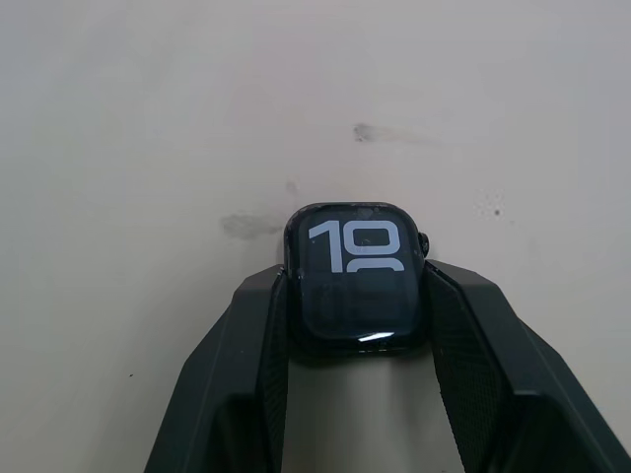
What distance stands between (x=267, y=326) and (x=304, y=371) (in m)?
0.030

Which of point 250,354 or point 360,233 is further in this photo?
point 360,233

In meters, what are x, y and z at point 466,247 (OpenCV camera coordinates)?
(0.043, 0.004, 0.110)

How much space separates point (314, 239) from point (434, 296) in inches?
1.23

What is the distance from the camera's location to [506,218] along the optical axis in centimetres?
11.5

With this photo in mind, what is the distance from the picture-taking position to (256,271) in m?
0.104

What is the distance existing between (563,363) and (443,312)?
2.6 cm

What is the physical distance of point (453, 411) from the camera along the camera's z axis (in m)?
0.078

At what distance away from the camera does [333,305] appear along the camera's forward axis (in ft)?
0.287

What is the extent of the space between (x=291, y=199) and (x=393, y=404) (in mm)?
62

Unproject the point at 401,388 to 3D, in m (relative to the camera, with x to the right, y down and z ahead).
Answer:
(0.020, 0.037, 0.091)

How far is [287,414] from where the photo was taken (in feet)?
0.283

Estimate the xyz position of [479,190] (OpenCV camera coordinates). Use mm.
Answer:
(51, -14, 119)

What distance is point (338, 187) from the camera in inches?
4.64

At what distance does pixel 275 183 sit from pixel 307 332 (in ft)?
0.164

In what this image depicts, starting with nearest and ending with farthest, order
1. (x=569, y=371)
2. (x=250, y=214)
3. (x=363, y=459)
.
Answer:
(x=569, y=371) < (x=363, y=459) < (x=250, y=214)

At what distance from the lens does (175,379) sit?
87 millimetres

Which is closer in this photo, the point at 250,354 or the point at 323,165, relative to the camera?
the point at 250,354

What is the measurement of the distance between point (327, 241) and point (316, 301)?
0.049 ft

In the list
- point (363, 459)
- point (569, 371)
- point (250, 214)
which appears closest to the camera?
point (569, 371)

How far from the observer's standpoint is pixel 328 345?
0.084m

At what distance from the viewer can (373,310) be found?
8.7cm

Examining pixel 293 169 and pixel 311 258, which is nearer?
pixel 311 258
